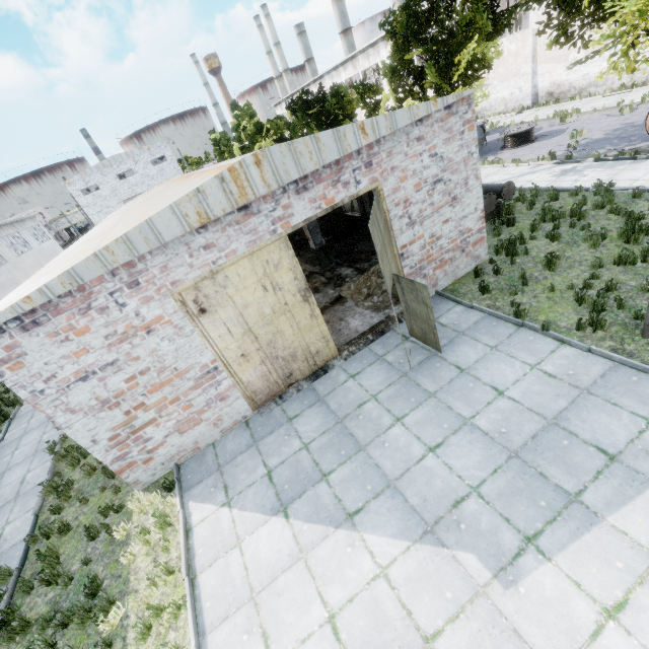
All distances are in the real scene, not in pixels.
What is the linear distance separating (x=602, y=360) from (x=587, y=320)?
1.32 m

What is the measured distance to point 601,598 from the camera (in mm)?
4066

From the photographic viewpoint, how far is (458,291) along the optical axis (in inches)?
404

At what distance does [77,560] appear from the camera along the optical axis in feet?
23.8

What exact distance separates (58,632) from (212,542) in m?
3.04

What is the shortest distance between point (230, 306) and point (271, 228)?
2046mm

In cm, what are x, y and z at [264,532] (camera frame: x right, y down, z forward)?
(-116, 402, 625)

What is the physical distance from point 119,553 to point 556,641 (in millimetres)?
7960

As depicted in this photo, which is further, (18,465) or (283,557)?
(18,465)

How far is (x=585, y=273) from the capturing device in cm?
889

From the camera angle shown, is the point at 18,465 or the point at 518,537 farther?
the point at 18,465

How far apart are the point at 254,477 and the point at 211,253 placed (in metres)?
5.10

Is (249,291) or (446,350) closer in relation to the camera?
(249,291)

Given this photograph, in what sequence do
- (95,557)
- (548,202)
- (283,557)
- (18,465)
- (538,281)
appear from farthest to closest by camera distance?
1. (548,202)
2. (18,465)
3. (538,281)
4. (95,557)
5. (283,557)

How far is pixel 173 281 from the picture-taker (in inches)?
272

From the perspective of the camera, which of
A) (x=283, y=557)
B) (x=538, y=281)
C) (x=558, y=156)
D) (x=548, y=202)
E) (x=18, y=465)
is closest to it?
(x=283, y=557)

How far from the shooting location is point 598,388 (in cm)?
620

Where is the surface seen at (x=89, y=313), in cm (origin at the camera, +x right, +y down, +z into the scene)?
(-464, -21, 641)

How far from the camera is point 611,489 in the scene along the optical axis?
16.1 feet

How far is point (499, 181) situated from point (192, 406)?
17609 millimetres

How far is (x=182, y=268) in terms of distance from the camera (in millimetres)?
6883

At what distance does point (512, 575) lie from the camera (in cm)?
453

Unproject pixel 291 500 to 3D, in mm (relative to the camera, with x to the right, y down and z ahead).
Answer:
(-670, 3575, 6594)
